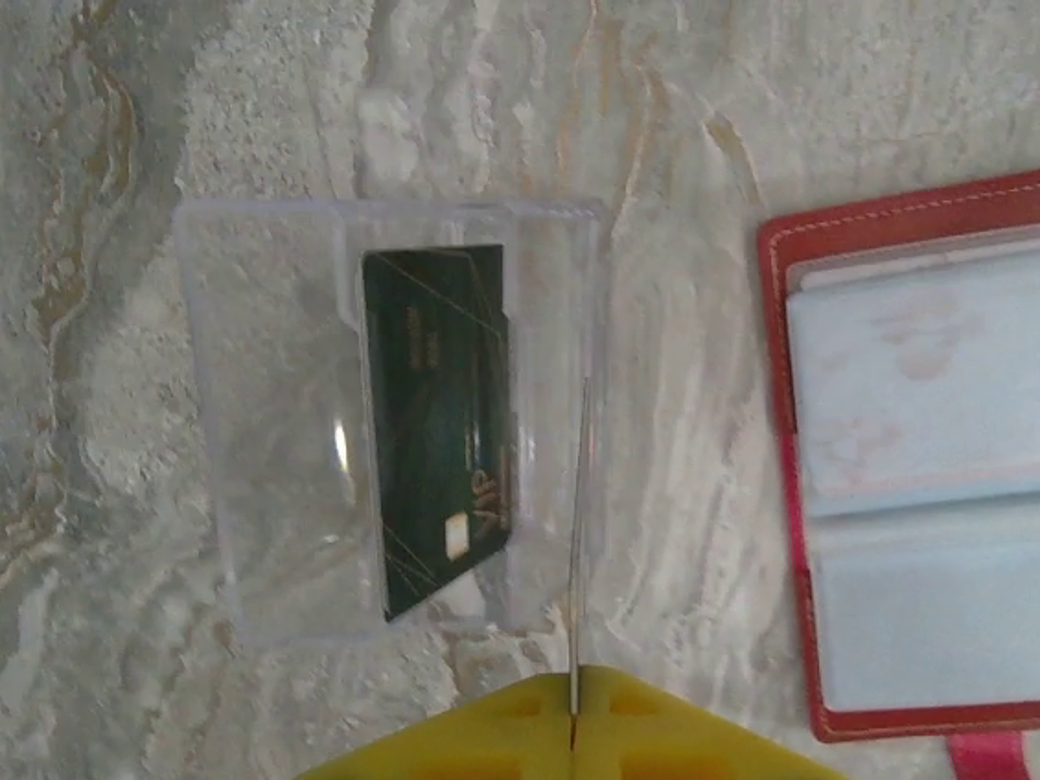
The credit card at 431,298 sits 17 centimetres from the camera.
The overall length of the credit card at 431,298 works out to 8 centimetres.
